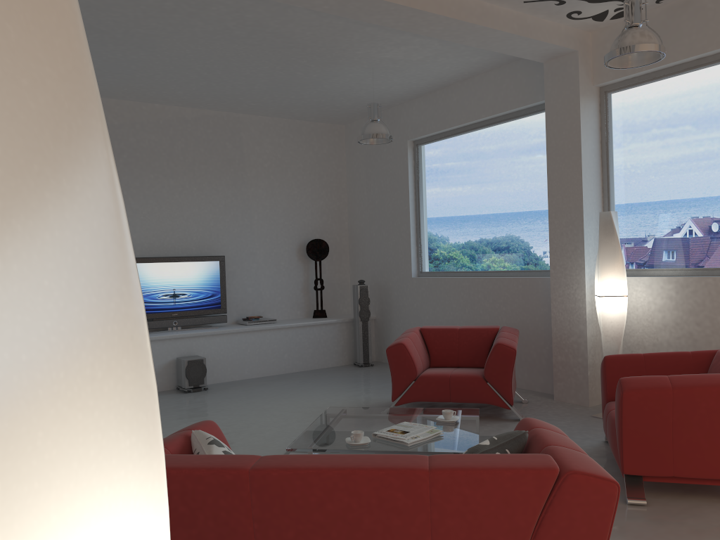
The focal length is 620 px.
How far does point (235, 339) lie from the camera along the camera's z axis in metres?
7.77

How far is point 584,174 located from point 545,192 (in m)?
0.75

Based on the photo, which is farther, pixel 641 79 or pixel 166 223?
pixel 166 223

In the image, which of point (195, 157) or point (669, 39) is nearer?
point (669, 39)

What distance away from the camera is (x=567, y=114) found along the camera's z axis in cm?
588

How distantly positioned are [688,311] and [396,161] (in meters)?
4.32

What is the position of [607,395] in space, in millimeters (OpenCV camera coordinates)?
(1743, 883, 4385)

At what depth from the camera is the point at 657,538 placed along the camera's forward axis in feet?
10.1

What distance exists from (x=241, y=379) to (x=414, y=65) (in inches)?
168

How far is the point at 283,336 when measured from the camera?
26.7 feet

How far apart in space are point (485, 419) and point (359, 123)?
202 inches

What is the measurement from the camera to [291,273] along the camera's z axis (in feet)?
29.2

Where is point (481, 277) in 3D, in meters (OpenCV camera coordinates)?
(1.40, 0.08, 7.15)

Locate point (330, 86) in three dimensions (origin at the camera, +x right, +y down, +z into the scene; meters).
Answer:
(-0.35, -2.16, 7.33)

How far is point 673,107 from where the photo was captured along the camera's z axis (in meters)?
5.37

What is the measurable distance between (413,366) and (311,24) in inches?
124

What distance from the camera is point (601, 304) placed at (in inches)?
209

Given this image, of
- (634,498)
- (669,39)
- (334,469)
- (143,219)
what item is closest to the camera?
(334,469)

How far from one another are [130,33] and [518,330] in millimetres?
4535

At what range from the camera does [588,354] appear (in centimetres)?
579

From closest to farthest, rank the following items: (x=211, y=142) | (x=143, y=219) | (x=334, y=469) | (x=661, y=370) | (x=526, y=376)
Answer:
(x=334, y=469)
(x=661, y=370)
(x=526, y=376)
(x=143, y=219)
(x=211, y=142)

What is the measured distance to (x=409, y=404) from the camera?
20.1 feet

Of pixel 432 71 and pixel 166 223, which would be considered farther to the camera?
pixel 166 223
